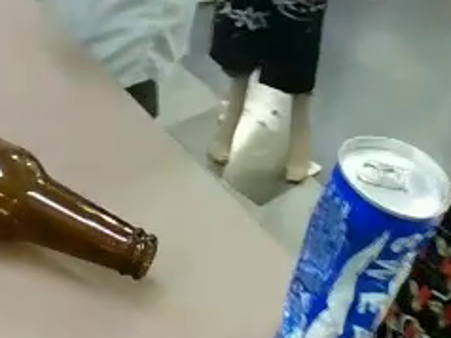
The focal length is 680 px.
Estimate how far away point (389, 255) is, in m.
0.286
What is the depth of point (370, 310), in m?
0.307
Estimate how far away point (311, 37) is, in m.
1.741
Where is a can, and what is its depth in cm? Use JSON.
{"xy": [383, 202], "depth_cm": 27.0}
